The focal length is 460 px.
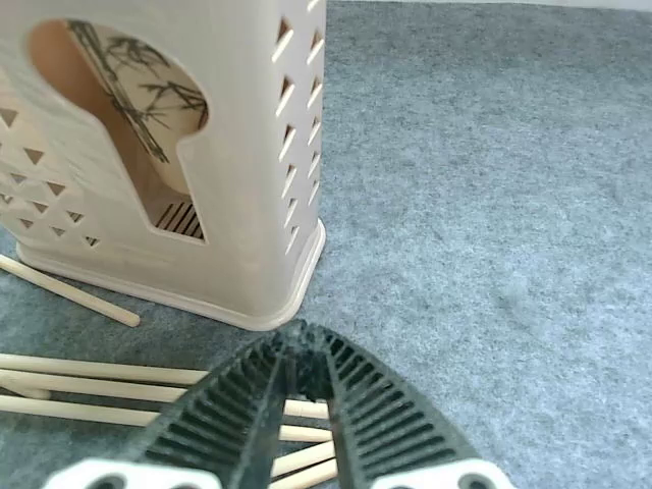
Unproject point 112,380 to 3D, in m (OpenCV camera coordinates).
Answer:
(-0.090, 0.054, 0.185)

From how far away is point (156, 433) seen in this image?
7.9 centimetres

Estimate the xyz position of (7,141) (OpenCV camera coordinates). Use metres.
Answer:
(-0.105, -0.033, 0.146)

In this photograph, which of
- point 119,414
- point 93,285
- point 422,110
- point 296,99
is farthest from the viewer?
point 422,110

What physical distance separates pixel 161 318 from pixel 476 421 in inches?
5.50

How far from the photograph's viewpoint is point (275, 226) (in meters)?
0.157

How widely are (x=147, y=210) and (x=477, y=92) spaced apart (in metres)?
0.249

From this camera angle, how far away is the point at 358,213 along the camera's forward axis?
0.812 feet

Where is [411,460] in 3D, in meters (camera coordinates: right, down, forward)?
(0.012, 0.035, 0.075)

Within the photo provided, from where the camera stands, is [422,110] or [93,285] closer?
[93,285]

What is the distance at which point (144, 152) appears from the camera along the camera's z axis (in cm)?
14.4

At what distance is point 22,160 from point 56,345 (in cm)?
8.4

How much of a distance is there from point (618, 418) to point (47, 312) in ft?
0.805

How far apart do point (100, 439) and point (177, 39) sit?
0.488ft

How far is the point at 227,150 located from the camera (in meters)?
0.123

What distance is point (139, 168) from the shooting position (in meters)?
0.146

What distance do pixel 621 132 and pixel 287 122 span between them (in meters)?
0.261

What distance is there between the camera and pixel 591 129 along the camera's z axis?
0.301 m

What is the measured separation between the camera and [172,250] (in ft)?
0.566

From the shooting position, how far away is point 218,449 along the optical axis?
7.7 centimetres

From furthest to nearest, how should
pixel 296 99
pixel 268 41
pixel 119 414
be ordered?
pixel 119 414 > pixel 296 99 > pixel 268 41

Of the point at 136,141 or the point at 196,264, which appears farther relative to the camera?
the point at 196,264

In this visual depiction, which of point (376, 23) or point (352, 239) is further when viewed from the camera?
point (376, 23)
